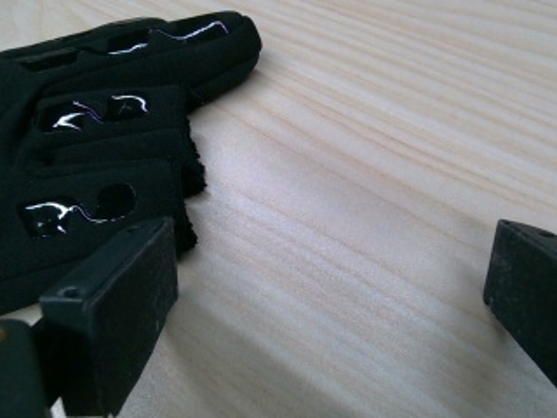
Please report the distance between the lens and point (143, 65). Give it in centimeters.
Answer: ~12.7 cm.
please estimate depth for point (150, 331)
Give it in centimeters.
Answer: ~7.6 cm.
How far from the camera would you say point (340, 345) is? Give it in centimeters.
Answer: ~9.5 cm.
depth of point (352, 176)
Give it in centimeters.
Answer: ~11.9 cm.
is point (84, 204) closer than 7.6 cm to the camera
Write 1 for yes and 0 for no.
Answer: 0
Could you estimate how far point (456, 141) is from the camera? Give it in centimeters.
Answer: ~12.4 cm.
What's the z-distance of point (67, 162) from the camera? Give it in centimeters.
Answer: ~11.1 cm.
